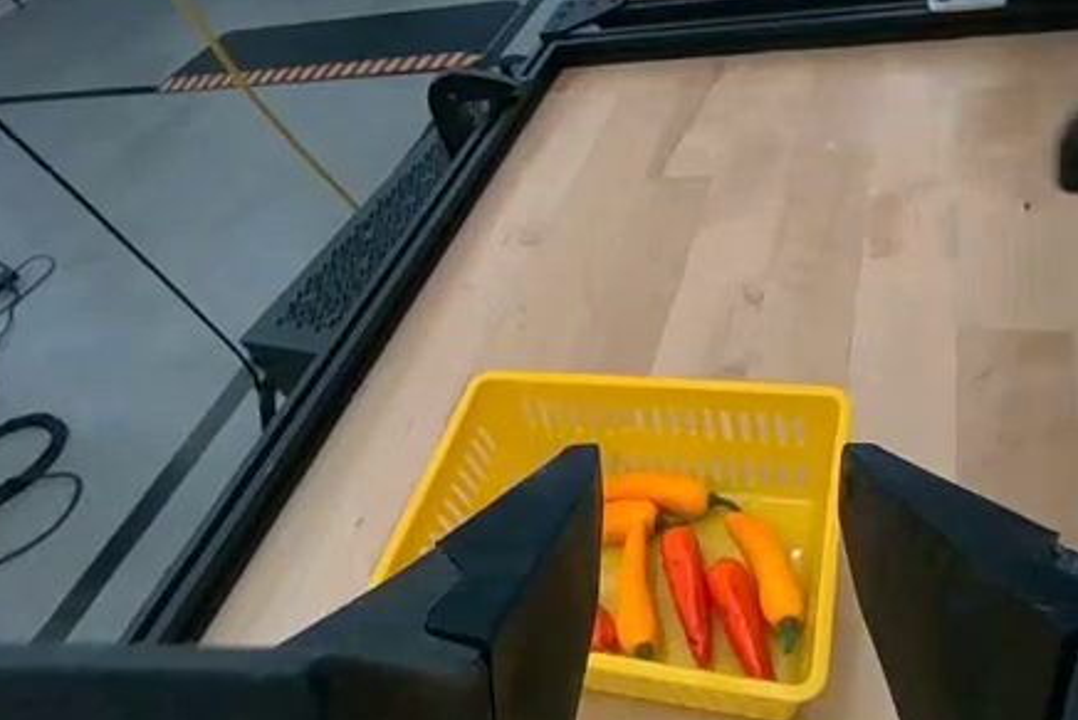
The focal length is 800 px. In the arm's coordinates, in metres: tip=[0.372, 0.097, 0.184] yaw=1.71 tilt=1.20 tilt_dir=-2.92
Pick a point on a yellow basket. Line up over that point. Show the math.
Yellow basket: pixel (747, 434)
Going straight down, the gripper lands: below the picture
Gap right in the picture ~ -0.004 m
Gap up in the picture ~ 0.140 m
Picture right, in the arm's axes = (cos(yaw), sin(yaw)) = (cos(1.71), sin(1.71)) = (-0.139, 0.990)
Picture up, in the arm's axes = (-sin(yaw), cos(yaw)) = (-0.990, -0.139)
Move = gap right * picture right + gap up * picture up = -0.004 * (-0.139, 0.990) + 0.140 * (-0.990, -0.139) = (-0.138, -0.023) m
New position = tip + move = (0.372, 0.097) + (-0.138, -0.023) = (0.234, 0.074) m
Distance to move = sqrt((-0.138)**2 + (-0.023)**2) = 0.140 m
Lined up already (within 0.02 m)? 0.140 >= 0.02, so no
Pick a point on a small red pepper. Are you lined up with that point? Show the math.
Small red pepper: pixel (730, 580)
Going straight down, the gripper lands: below the picture
Gap right in the picture ~ -0.017 m
Gap up in the picture ~ 0.093 m
Picture right, in the arm's axes = (cos(yaw), sin(yaw)) = (cos(1.71), sin(1.71)) = (-0.139, 0.990)
Picture up, in the arm's axes = (-sin(yaw), cos(yaw)) = (-0.990, -0.139)
Move = gap right * picture right + gap up * picture up = -0.017 * (-0.139, 0.990) + 0.093 * (-0.990, -0.139) = (-0.090, -0.030) m
New position = tip + move = (0.372, 0.097) + (-0.090, -0.030) = (0.282, 0.067) m
Distance to move = sqrt((-0.090)**2 + (-0.030)**2) = 0.095 m
Lined up (within 0.02 m)? 0.095 >= 0.02, so no
